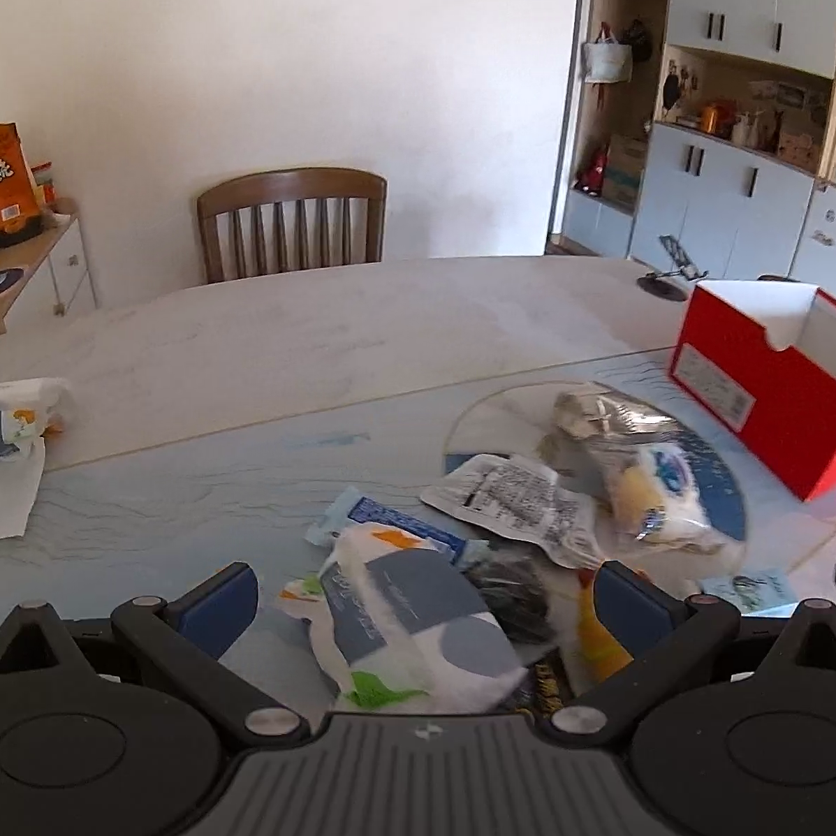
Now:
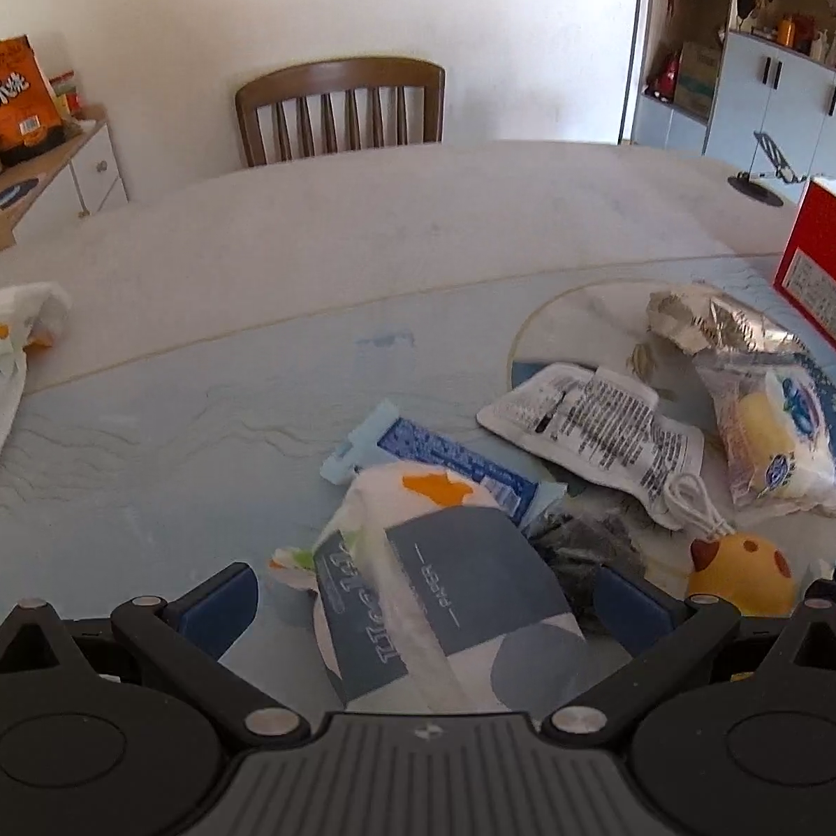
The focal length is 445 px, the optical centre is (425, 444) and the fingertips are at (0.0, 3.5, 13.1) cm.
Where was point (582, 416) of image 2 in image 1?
[498, 492]
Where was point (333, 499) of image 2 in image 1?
[316, 555]
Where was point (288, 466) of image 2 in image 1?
[278, 534]
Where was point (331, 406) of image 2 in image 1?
[307, 490]
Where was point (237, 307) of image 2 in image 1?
[222, 410]
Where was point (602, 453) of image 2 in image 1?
[514, 518]
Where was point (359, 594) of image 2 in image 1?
[352, 599]
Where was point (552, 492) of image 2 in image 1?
[477, 546]
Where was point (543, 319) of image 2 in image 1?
[470, 419]
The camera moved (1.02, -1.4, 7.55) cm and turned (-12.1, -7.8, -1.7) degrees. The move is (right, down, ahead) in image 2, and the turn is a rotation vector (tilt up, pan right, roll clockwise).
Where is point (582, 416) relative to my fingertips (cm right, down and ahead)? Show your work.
In image 1: (498, 492)
Lens distortion: too large to triangulate
Depth by eye ≈ 21.8 cm
Right of the camera ≈ 8.0 cm
Down from the camera ≈ -1.4 cm
Offset = (right, down, depth) - fingertips = (8.0, -1.4, 21.8) - (0.0, 3.5, 13.1) = (8.0, -4.9, 8.7) cm
Is that point where the fingertips would close? no
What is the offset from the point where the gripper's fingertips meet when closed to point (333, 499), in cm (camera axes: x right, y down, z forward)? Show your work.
In image 1: (316, 555)
Lens distortion: too large to triangulate
Depth by eye ≈ 20.0 cm
Right of the camera = (x - centre x) · depth / focal length = (333 - 425) · 20.0 / 445 = -4.1 cm
Down from the camera = (y - centre y) · depth / focal length = (499 - 444) · 20.0 / 445 = 2.5 cm
Offset = (right, down, depth) - fingertips = (-4.1, 2.5, 20.0) - (0.0, 3.5, 13.1) = (-4.1, -1.0, 6.9) cm
Is that point where the fingertips would close? no
